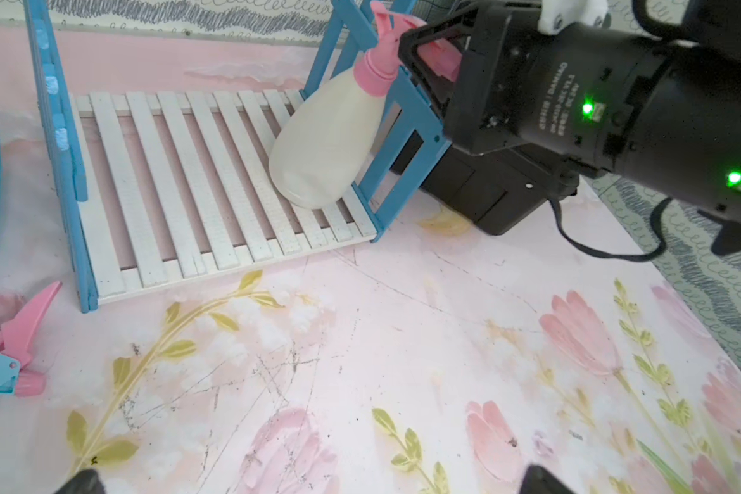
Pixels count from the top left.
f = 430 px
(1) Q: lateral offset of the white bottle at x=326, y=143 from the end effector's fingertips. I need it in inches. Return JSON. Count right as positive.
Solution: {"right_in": 0.5}
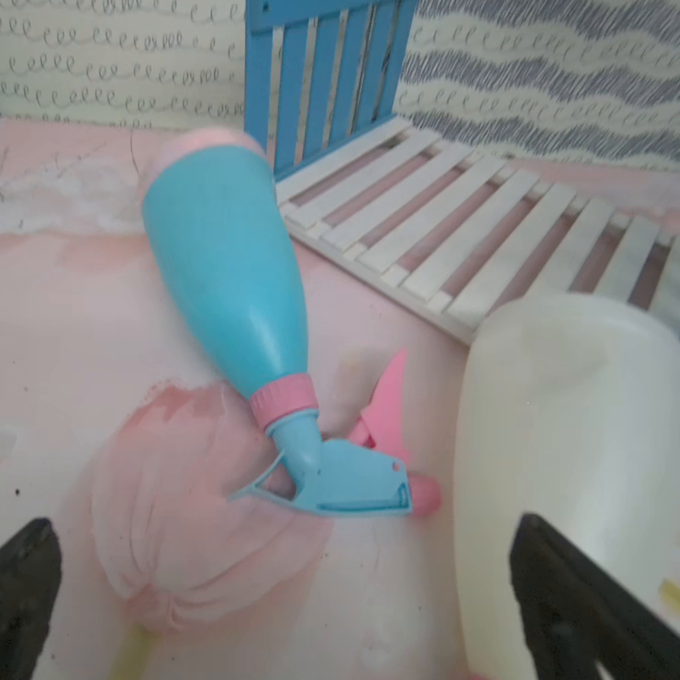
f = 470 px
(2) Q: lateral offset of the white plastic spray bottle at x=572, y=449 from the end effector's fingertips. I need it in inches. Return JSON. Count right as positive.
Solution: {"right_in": 4.0}
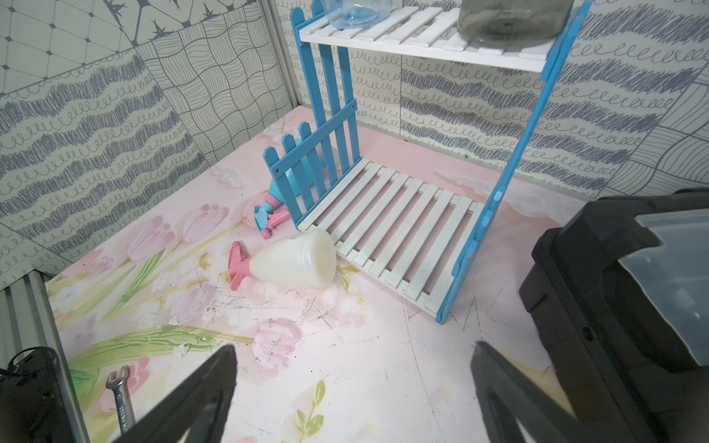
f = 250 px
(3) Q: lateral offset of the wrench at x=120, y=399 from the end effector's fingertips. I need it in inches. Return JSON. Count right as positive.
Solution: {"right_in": -12.3}
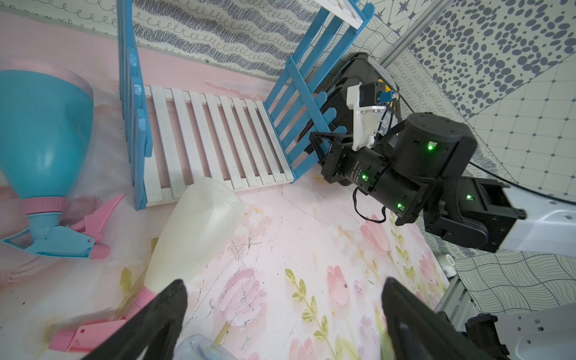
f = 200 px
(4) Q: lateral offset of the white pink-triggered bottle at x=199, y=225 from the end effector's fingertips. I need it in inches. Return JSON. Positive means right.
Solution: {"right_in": -3.9}
